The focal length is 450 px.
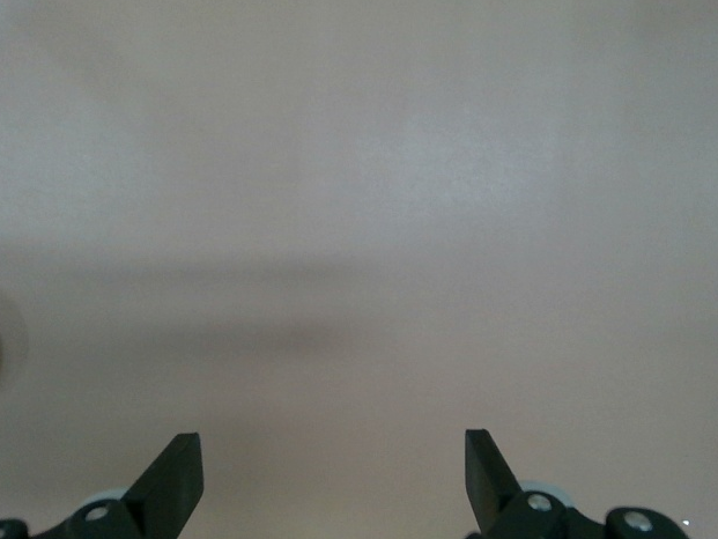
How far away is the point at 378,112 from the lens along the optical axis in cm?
57.5

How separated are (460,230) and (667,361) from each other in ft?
1.114

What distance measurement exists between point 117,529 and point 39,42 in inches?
27.43

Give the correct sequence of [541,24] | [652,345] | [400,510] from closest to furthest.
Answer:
[541,24], [652,345], [400,510]

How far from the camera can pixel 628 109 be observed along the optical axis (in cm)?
56.1

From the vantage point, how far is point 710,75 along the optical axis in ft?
1.810

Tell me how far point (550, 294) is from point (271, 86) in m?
0.459

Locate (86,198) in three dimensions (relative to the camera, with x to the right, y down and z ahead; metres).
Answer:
(-0.369, -0.096, 0.605)

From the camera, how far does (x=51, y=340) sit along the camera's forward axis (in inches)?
24.94

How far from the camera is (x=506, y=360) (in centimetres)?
61.1

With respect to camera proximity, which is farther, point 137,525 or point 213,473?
point 213,473

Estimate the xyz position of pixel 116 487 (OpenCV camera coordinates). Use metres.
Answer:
(-0.361, 0.324, 0.659)

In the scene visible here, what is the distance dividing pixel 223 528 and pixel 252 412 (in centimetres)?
19.1

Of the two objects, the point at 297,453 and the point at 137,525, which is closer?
the point at 137,525

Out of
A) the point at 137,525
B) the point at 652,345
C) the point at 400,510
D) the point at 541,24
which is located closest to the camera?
the point at 137,525

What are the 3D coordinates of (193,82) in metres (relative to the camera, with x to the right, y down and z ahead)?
(-0.214, -0.242, 0.580)

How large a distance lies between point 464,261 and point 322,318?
207 mm

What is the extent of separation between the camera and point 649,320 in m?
0.596

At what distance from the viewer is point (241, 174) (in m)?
0.593

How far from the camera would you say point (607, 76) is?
55.7cm

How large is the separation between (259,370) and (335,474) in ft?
0.618

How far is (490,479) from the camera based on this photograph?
0.116 m
